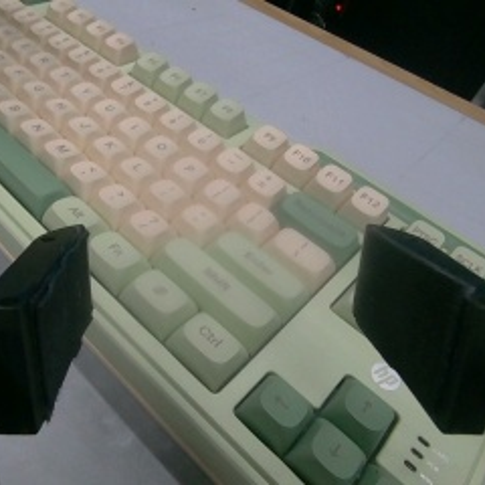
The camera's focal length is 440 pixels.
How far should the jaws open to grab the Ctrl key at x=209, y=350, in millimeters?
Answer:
Probably around 21 millimeters.
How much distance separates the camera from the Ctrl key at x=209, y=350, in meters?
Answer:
Looks like 0.138 meters.
